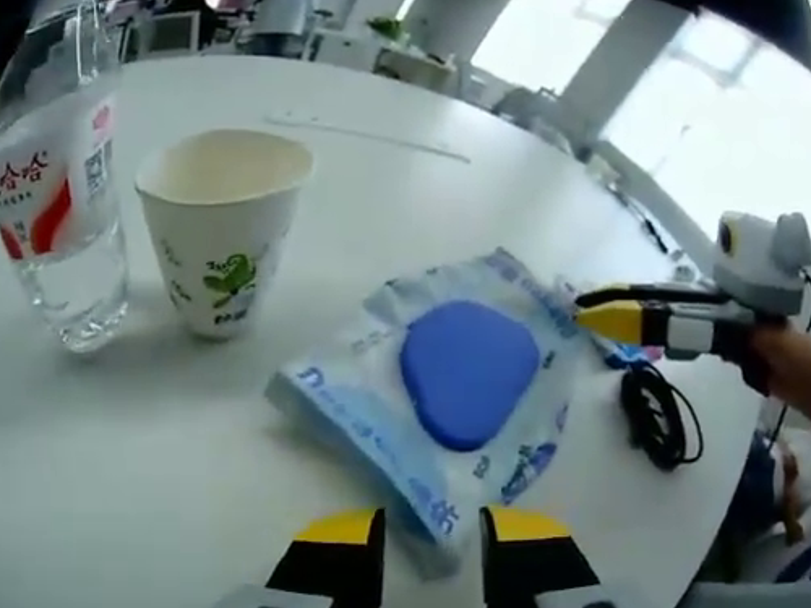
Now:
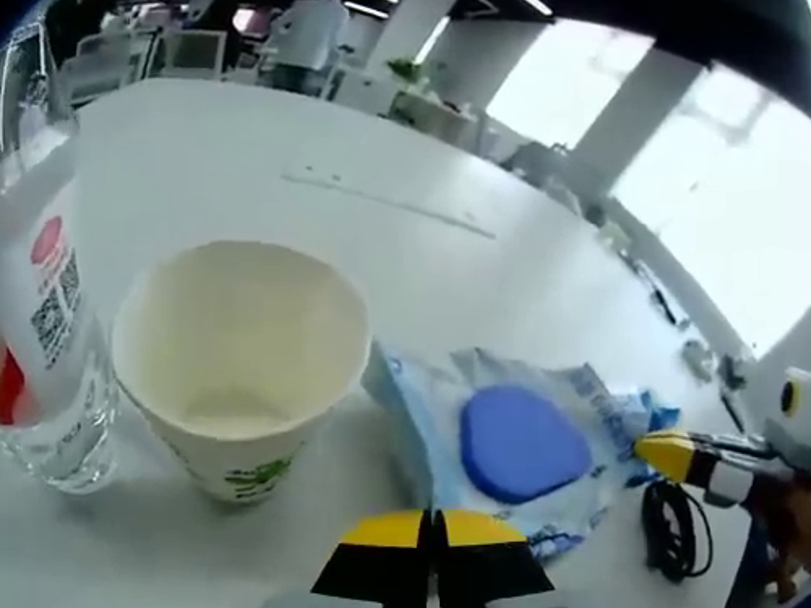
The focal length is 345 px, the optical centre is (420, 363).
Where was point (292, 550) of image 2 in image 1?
[261, 374]
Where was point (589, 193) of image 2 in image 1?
[580, 136]
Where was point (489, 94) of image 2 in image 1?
[473, 45]
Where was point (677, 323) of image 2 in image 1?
[669, 252]
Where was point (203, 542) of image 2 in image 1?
[186, 371]
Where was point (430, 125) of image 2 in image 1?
[415, 79]
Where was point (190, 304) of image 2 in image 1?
[189, 172]
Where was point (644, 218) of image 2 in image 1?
[637, 158]
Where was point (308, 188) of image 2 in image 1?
[288, 127]
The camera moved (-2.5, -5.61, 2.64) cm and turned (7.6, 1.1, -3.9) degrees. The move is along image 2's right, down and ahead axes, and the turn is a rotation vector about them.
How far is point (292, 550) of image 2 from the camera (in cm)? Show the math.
Same point in image 1: (261, 374)
Lens distortion: too large to triangulate
Depth by eye ≈ 11.8 cm
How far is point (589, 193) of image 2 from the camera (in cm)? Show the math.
Same point in image 1: (580, 136)
Lens distortion: too large to triangulate
Depth by eye ≈ 211.8 cm
